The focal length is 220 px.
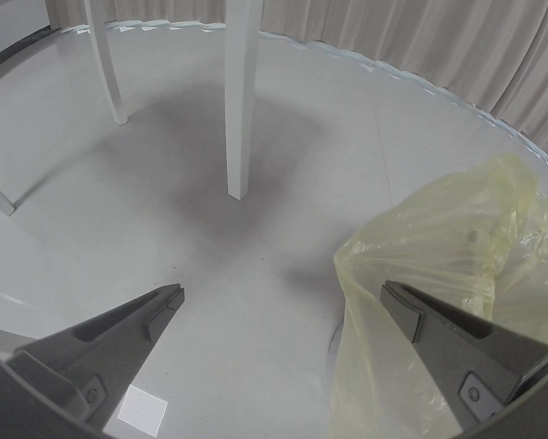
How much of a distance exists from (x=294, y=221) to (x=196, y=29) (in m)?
1.302

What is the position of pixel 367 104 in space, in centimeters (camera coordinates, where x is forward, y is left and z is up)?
(63.7, -32.5, 38.4)

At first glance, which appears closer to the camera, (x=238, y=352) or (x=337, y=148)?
(x=238, y=352)

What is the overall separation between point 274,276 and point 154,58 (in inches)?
36.27

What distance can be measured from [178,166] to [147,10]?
1383 mm

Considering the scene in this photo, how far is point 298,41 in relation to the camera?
895mm

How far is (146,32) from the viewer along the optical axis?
2.822 ft

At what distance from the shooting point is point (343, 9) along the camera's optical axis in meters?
0.708

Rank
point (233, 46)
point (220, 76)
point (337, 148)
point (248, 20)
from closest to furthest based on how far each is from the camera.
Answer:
1. point (248, 20)
2. point (233, 46)
3. point (337, 148)
4. point (220, 76)

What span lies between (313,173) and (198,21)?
1284mm

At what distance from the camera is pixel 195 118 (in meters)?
0.471

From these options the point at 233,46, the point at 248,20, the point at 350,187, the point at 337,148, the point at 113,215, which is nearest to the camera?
the point at 248,20

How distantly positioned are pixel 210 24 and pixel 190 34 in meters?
0.189

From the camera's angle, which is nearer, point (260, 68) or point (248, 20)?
point (248, 20)

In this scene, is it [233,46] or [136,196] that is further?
[136,196]

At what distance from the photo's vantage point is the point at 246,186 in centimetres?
36.3

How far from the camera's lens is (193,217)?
1.137ft

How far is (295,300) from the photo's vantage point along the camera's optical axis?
1.007 ft

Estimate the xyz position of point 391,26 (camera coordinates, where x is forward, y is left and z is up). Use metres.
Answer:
(0.707, -0.583, 0.908)

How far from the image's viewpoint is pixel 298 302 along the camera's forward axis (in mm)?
306

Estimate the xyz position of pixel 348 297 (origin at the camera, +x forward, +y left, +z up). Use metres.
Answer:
(0.310, -0.108, -0.118)

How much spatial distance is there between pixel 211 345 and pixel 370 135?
1.945ft

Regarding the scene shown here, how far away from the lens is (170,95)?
51.4cm
